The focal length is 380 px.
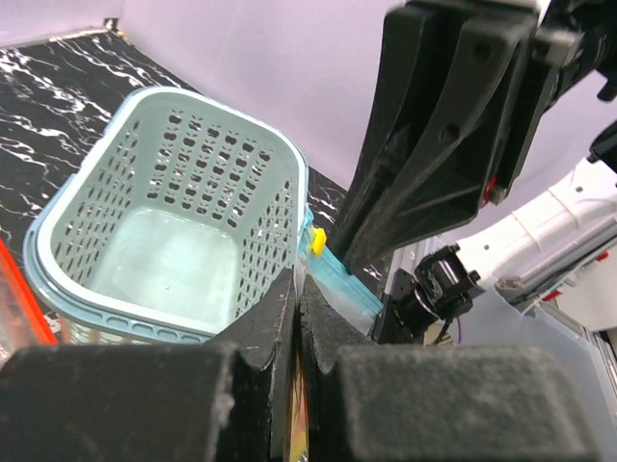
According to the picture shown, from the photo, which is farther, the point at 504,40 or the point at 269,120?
the point at 269,120

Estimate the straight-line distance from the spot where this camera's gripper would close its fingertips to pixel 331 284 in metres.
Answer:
0.032

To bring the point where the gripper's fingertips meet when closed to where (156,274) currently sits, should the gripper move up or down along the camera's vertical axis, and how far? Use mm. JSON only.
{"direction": "down", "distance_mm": 30}

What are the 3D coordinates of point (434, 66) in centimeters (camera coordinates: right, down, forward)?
(6.2, -7.7, 17.4)

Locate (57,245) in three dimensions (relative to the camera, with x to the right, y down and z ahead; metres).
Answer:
(-0.166, 0.008, 0.255)

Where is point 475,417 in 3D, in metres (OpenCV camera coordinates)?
(0.014, 0.015, 0.030)

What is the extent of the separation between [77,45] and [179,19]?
7.97 inches

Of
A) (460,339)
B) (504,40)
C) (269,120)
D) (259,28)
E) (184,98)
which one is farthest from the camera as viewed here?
(269,120)

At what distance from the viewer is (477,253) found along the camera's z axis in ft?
1.619

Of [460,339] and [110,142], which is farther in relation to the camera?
[460,339]

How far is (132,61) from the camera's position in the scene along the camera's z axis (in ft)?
2.371

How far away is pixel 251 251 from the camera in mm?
478

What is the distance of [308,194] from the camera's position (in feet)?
2.313

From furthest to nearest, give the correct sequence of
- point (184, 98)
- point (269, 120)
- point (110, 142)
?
point (269, 120) → point (184, 98) → point (110, 142)

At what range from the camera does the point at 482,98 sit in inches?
5.88

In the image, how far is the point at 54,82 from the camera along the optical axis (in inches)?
23.02

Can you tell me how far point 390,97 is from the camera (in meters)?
0.179

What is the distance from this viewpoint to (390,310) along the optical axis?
1.921 feet

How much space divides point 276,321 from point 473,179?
14.1 cm

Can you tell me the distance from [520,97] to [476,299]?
65.3 centimetres

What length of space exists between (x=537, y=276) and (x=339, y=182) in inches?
17.69

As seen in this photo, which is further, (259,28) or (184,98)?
(259,28)

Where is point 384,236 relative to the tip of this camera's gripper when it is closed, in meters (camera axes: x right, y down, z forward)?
(0.043, -0.018, 0.040)

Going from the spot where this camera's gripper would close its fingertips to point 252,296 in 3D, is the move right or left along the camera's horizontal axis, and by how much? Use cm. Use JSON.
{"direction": "left", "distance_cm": 5.2}

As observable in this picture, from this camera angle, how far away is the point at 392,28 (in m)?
0.168

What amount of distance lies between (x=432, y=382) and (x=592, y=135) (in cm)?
78.7

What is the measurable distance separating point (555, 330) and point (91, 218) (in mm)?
905
